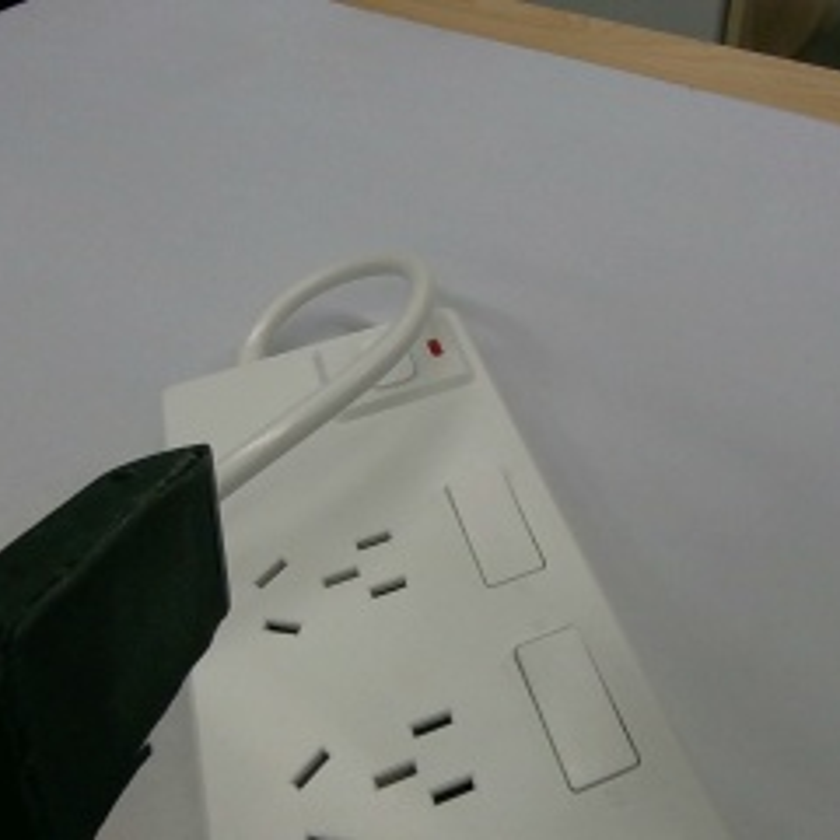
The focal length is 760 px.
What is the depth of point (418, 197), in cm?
30.0
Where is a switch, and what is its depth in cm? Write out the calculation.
Location: (568, 691)
Endpoints: (547, 638), (607, 780)
Apparent size = √((607 − 547)² + (780 − 638)²) = 154 px
Real size ≈ 2.8 cm
Distance from the camera = focal length × real size / apparent size = 760 × 2.8 / 154 = 13.8 cm
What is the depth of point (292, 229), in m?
0.290
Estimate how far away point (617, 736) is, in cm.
13.9
